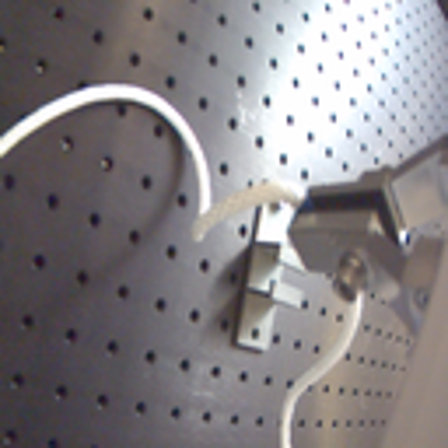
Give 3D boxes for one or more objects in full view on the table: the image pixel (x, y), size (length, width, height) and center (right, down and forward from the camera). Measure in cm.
- metal bracket: [271, 250]; [8.1, 3.2, 2.9]; [3.6, 2.7, 25.2] cm

